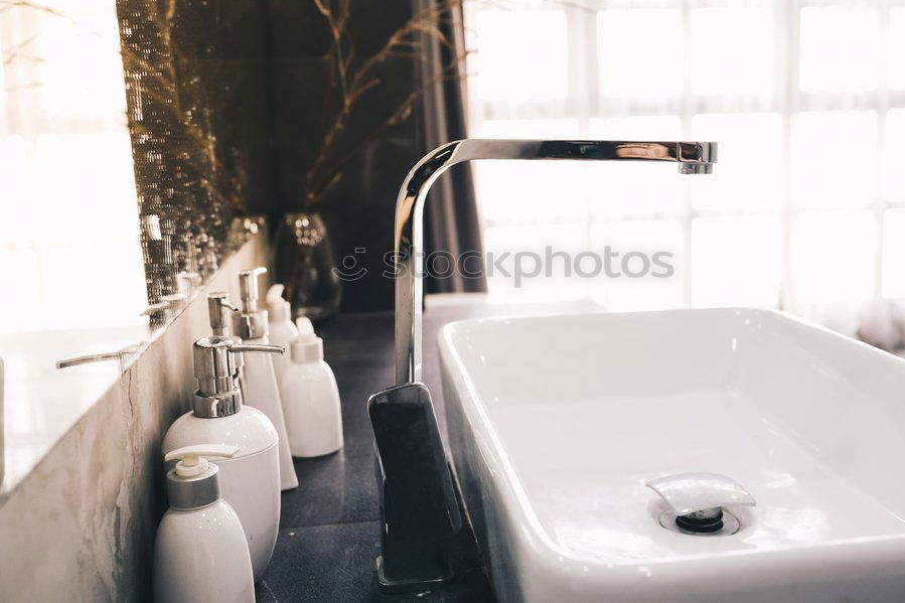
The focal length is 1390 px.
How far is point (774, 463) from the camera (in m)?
1.095
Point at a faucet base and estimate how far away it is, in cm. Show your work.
Position in the image: (412, 489)
Endpoints: (404, 385), (422, 586)
Size in pixels = √((422 - 404)² + (586 - 385)²) = 202 px
Real size ≈ 13.8 cm
Depth = focal length × real size / size in pixels = 1390 × 13.8 / 202 = 95.0 cm
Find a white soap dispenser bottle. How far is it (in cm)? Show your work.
Position in the image: (236, 432)
Endpoints: (209, 295), (264, 573)
Size in pixels = √((264 - 209)² + (573 - 295)²) = 283 px
Real size ≈ 18.9 cm
Depth = focal length × real size / size in pixels = 1390 × 18.9 / 283 = 92.8 cm
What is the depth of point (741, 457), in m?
1.115
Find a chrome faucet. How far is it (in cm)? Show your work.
Position in the image: (410, 399)
Endpoints: (380, 583), (540, 142)
Size in pixels = √((540 - 380)² + (583 - 142)²) = 469 px
Real size ≈ 32.8 cm
Depth = focal length × real size / size in pixels = 1390 × 32.8 / 469 = 97.2 cm
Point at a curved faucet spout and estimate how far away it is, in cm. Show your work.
Position in the image: (494, 151)
Endpoints: (395, 272), (712, 142)
Size in pixels = √((712 - 395)² + (272 - 142)²) = 343 px
Real size ≈ 24.5 cm
Depth = focal length × real size / size in pixels = 1390 × 24.5 / 343 = 99.3 cm
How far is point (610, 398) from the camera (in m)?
1.252
